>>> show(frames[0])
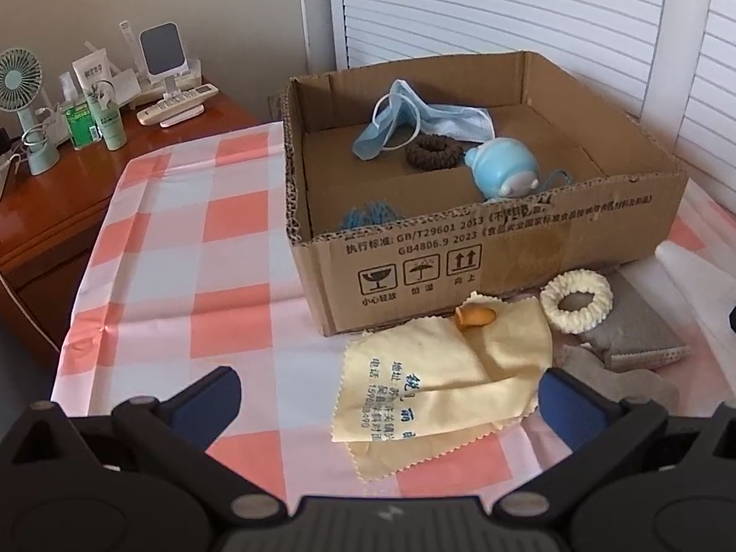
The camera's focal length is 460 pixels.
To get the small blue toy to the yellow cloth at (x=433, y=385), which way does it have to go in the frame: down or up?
down
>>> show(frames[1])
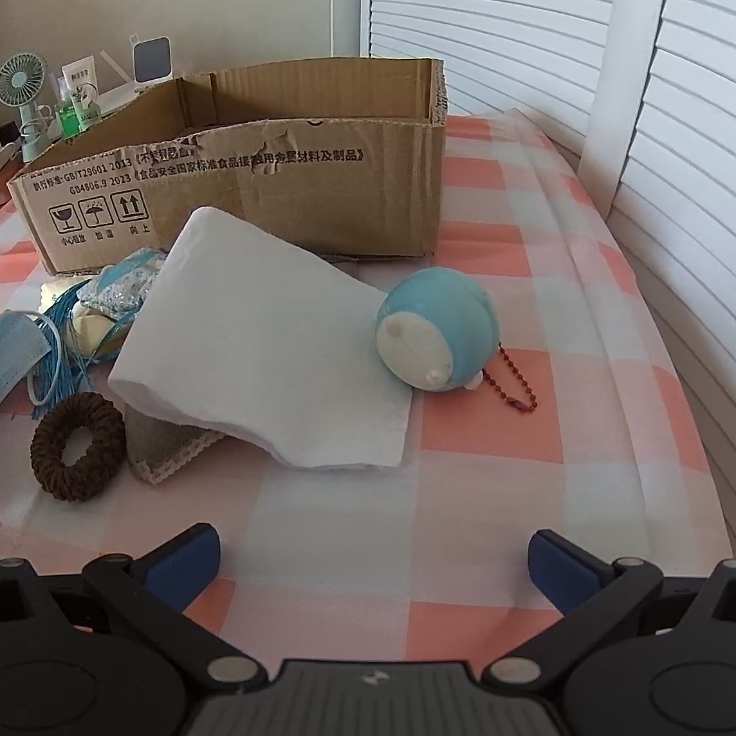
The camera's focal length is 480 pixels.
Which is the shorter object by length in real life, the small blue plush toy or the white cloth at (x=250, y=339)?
small blue plush toy
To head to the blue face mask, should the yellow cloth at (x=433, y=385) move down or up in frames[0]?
up
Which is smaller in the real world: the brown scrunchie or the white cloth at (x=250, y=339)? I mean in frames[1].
brown scrunchie
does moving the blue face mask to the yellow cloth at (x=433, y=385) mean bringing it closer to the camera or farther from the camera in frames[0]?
closer
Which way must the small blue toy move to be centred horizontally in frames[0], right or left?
left
